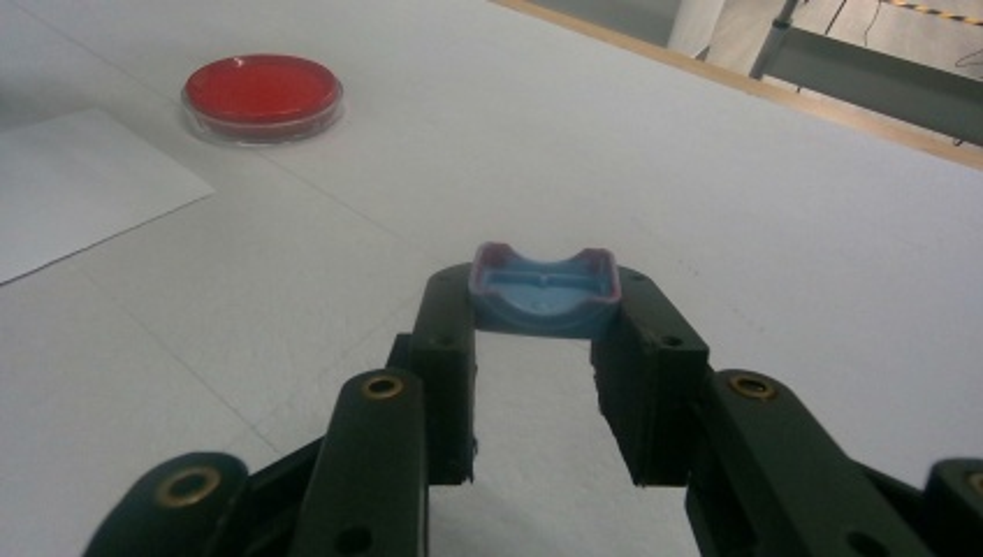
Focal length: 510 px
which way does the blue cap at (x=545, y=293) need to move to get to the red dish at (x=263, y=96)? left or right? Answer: Left
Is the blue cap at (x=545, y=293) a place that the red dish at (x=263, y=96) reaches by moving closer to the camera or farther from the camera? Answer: Closer
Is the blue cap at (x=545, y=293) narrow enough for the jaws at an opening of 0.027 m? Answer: Yes
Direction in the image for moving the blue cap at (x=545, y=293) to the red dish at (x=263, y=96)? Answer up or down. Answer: Up
